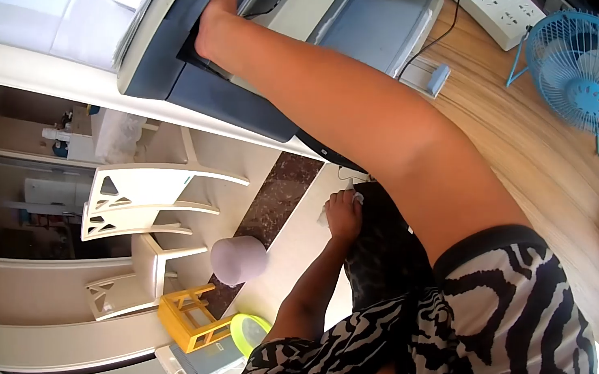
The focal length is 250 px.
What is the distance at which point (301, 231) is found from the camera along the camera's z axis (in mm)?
1317

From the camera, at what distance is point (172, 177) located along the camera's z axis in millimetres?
1198

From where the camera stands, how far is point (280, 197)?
140.6 cm

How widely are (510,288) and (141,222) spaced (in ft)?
5.954

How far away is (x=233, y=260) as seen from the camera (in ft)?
4.138

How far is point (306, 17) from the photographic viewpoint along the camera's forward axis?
10.69 inches

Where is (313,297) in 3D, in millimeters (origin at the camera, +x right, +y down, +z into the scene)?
(24, 202, 423)

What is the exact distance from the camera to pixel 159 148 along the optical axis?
4.481 ft

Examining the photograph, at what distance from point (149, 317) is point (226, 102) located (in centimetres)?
170.1

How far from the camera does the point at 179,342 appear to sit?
1.218 m

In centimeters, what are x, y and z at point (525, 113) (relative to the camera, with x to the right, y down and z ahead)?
(31.1, -9.3, 22.6)

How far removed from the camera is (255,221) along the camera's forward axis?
148.7cm

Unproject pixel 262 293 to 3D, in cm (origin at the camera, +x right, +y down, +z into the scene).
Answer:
(-23.2, 67.5, 146.6)

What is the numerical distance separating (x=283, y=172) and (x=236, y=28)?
1197 millimetres

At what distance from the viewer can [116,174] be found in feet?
2.962
